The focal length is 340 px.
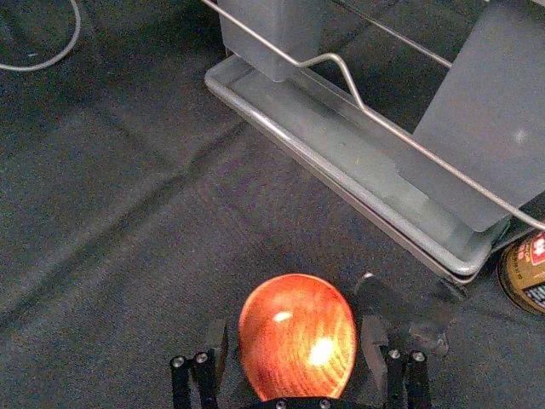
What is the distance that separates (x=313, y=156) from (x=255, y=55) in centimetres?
7.7

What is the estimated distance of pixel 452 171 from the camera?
152 mm

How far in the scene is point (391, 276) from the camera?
0.213m

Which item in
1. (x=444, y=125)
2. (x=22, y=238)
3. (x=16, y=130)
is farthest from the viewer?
(x=16, y=130)

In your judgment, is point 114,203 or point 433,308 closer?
point 433,308

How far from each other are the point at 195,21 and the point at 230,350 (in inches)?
11.26

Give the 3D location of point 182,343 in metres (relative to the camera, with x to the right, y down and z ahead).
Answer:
(-0.052, 0.081, 0.196)

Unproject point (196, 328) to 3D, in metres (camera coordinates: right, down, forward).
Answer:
(-0.045, 0.073, 0.199)

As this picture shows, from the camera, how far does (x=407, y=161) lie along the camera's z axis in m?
0.185

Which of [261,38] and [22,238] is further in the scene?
[22,238]

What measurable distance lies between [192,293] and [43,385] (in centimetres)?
9.3

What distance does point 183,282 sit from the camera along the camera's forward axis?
0.210 meters

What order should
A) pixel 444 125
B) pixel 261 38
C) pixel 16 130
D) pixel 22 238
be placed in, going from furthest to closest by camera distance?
pixel 16 130 → pixel 22 238 → pixel 261 38 → pixel 444 125

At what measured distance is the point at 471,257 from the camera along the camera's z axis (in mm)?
197

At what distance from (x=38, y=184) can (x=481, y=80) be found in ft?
0.891

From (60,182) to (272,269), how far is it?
0.536 feet

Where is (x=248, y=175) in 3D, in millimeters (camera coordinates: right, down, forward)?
(-17, -21, 240)

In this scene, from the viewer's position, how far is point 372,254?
0.717ft

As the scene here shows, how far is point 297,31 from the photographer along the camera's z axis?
0.197 meters

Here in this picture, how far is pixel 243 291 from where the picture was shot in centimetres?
20.9

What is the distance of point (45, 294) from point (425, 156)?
0.767 ft

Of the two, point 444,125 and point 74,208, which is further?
point 74,208

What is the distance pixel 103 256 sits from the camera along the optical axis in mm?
215
